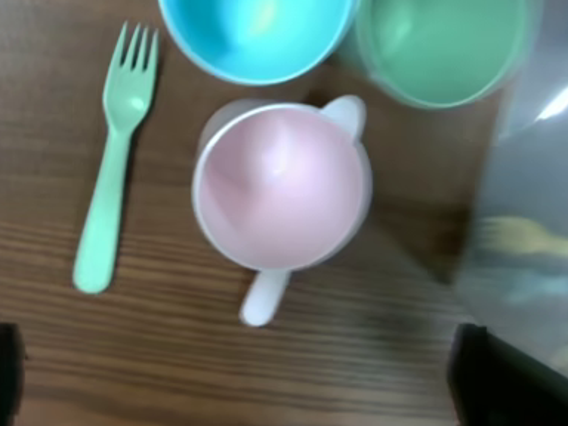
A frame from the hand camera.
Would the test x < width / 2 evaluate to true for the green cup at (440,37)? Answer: no
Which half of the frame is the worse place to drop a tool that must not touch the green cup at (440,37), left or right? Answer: right
